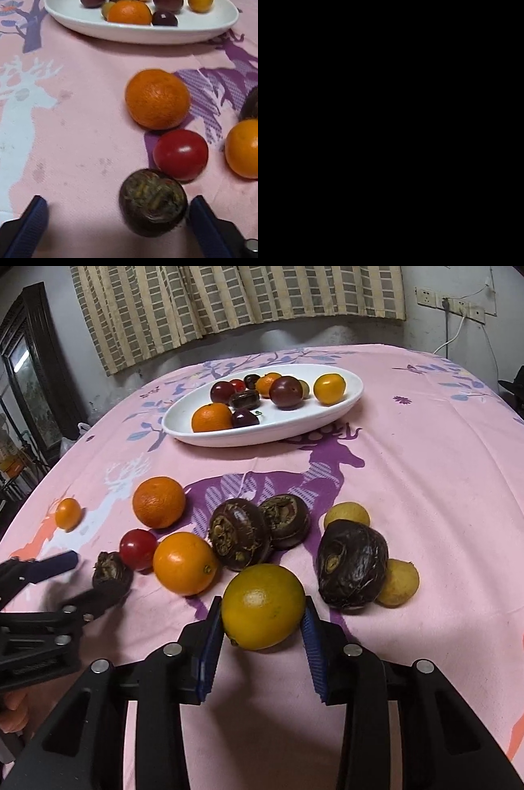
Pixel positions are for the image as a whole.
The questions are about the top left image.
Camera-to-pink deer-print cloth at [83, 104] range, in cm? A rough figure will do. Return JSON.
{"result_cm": 17}
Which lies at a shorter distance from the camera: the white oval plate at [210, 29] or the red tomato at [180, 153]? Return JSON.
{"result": "red tomato"}
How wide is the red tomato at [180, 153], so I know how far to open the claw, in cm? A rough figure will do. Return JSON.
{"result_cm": 3}
